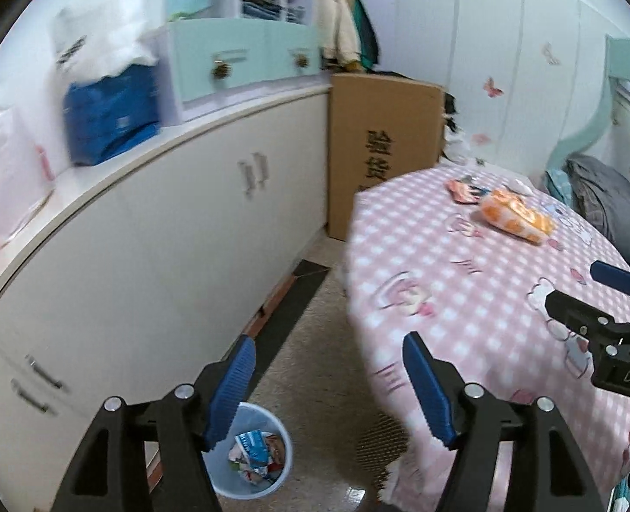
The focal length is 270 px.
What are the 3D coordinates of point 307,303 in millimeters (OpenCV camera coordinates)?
(-34, 199, 1098)

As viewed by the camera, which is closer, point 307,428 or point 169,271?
point 169,271

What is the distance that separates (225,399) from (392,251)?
0.740ft

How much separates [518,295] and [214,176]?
25.22 inches

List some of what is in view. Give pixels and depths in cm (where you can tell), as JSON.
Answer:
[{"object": "long white cabinet", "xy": [152, 249], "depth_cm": 48.8}, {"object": "blue bag", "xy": [109, 115]}, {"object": "flat wrapper", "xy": [463, 188], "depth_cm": 35.6}, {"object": "cardboard box", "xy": [381, 145], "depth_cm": 98.6}, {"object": "light blue trash bin", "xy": [282, 478], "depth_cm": 41.1}]

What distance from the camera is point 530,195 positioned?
37.8 centimetres

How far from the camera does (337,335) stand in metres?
0.971

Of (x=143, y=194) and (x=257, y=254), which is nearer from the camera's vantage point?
(x=143, y=194)

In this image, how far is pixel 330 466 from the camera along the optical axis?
60.9 centimetres

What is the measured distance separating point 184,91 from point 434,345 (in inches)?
28.61

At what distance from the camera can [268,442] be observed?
634mm

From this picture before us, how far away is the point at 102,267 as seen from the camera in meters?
0.375

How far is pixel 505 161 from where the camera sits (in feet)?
4.234

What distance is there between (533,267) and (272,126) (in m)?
0.749

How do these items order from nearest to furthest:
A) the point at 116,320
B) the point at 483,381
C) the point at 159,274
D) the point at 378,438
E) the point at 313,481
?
1. the point at 483,381
2. the point at 116,320
3. the point at 159,274
4. the point at 313,481
5. the point at 378,438

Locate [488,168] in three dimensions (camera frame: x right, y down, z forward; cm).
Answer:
(101.1, -53.6, 126.2)

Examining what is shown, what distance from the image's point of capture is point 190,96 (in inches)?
21.19

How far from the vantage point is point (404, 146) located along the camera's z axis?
94.8cm
